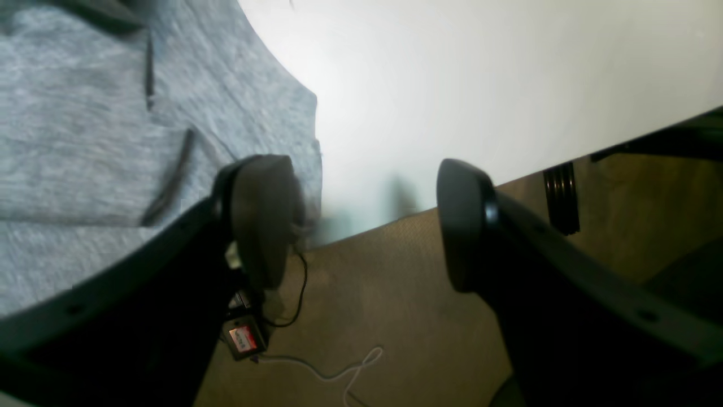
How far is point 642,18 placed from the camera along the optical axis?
0.19m

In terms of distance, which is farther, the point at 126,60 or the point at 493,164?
the point at 493,164

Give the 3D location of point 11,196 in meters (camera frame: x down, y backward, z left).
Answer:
(-0.003, -0.135, 0.157)

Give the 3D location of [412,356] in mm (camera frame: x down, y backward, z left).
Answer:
(613, -1244, -203)

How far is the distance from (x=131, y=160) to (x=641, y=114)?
0.971 feet

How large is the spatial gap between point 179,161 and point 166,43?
52 millimetres

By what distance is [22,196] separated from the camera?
13.6cm

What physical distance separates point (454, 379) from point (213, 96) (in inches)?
58.64

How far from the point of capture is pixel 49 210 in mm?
139

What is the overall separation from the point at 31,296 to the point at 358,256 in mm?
986

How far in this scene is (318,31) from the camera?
14.9 centimetres

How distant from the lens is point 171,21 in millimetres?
135

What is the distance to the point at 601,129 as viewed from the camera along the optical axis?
0.20 m

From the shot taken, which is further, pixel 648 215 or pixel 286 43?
pixel 648 215

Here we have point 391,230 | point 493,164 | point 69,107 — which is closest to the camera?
point 69,107

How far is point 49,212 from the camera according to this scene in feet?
0.46

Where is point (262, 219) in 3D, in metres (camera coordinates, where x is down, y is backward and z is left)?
(0.004, -0.087, 0.028)

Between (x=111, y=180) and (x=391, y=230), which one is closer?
(x=111, y=180)

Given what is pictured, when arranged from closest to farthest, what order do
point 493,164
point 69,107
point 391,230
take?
1. point 69,107
2. point 493,164
3. point 391,230

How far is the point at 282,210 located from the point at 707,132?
0.888 feet

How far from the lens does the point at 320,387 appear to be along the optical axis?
1.18 metres

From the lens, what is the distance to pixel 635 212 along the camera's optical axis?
1.27 m

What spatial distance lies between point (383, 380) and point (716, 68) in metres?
1.31
